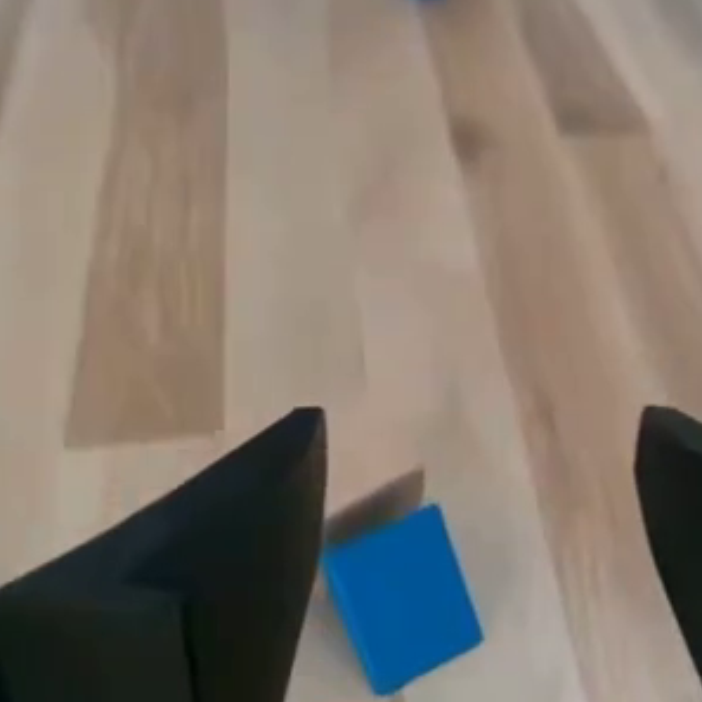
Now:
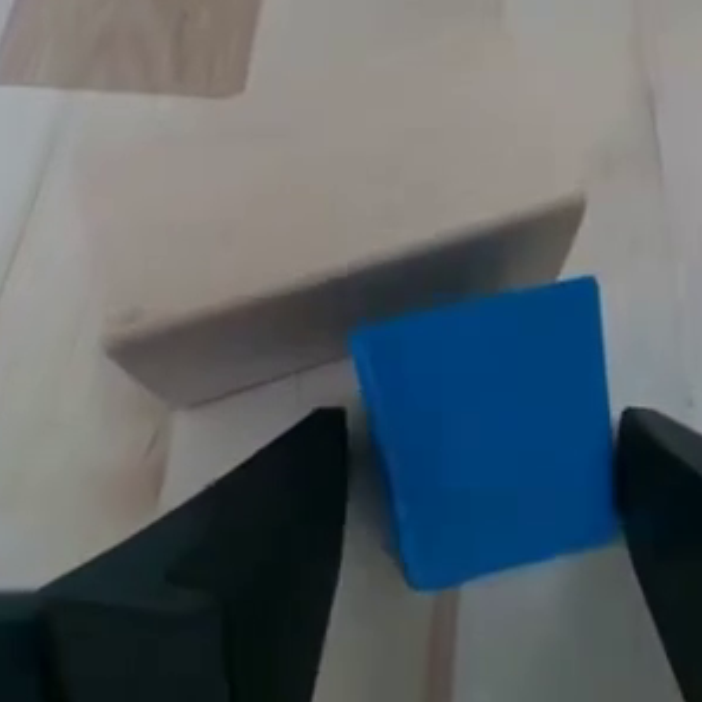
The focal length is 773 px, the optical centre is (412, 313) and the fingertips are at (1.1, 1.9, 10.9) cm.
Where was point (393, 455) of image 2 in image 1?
[352, 615]
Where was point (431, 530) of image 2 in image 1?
[381, 659]
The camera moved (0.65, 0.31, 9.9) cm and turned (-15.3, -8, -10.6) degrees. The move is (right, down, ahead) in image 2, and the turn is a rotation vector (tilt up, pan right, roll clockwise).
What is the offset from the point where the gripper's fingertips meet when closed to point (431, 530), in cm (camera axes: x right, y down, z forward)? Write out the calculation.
Match in image 1: (381, 659)
Lens distortion: small
With the camera's turn undone = (381, 659) rotated by (15.3, 8, 10.6) degrees = (447, 433)
Shift in y = 433 − 530 = -97 px
Pixels from centre = 433 − 313 = 120 px
Depth = (focal length × move down − pixels from centre × move ahead) / shift = (773 × 0.31 − 120 × 9.9) / (-97) = (239.63 − 1188) / (-97) = -948.37 / (-97) = 9.8 cm
Right of the camera = (x − centre x) × depth / focal length = (431 − 412) × 9.8 / 773 = 0.2 cm
Down from the camera = (y − centre y) × depth / focal length = (530 − 313) × 9.8 / 773 = 2.8 cm
Offset = (right, down, depth) − fingertips = (0.2, 2.8, 9.8) − (1.1, 1.9, 10.9) = (-0.9, 0.9, -1.1) cm
Is that point where the fingertips would close? yes
